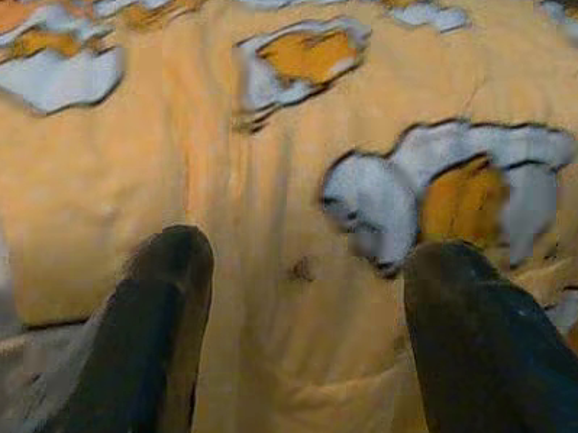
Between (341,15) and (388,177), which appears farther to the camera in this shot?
(341,15)

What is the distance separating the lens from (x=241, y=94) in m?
0.531

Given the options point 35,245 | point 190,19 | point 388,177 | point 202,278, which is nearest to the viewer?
point 202,278

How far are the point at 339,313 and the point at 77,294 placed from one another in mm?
226

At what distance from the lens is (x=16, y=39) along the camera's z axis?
1.960 feet

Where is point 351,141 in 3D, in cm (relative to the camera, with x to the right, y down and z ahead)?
(5.5, -6.7, 52.8)

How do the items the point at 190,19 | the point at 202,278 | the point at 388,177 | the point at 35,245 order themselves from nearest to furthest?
the point at 202,278 → the point at 35,245 → the point at 388,177 → the point at 190,19

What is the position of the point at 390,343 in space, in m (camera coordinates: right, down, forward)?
(0.094, 0.120, 0.557)

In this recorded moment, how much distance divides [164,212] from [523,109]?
0.417 m

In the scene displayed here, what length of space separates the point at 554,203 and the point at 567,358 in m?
0.630

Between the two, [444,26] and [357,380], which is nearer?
[357,380]

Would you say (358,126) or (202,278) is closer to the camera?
(202,278)

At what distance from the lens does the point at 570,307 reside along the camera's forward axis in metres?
0.751

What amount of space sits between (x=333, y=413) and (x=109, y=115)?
342mm

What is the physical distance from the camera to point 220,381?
19.92 inches

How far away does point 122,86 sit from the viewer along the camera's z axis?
0.529 meters

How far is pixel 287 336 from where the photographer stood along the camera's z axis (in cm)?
52.2

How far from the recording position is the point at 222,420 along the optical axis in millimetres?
522

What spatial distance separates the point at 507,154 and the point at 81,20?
0.490m

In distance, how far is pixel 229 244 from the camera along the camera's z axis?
0.469 m

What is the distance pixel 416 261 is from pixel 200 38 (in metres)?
0.577

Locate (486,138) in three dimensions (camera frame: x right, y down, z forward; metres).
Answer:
(0.198, -0.079, 0.604)

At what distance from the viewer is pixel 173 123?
49.6 centimetres
